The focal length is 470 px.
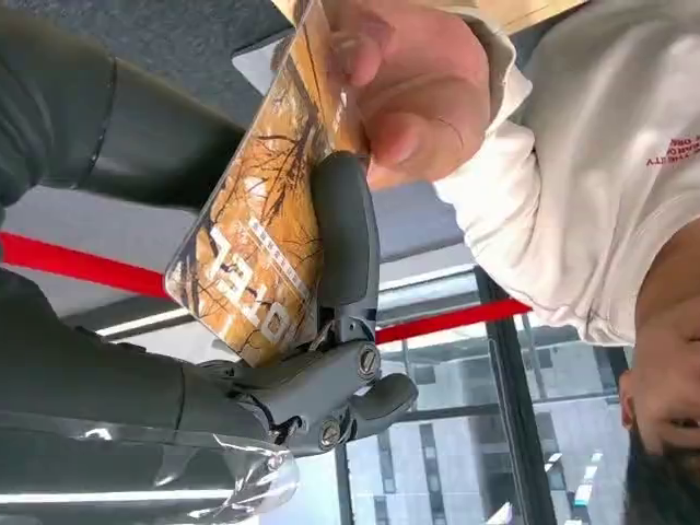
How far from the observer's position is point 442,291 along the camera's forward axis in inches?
160.37

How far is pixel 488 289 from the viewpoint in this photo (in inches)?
143.90

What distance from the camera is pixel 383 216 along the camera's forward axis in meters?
2.87

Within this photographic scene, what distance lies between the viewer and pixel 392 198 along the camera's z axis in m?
2.64

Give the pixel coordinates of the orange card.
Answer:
(256, 246)

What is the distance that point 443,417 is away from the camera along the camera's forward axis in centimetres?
358.7

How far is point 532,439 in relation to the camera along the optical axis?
321.7 cm

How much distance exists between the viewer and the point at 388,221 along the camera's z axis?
9.679ft

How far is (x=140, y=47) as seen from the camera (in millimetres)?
1393
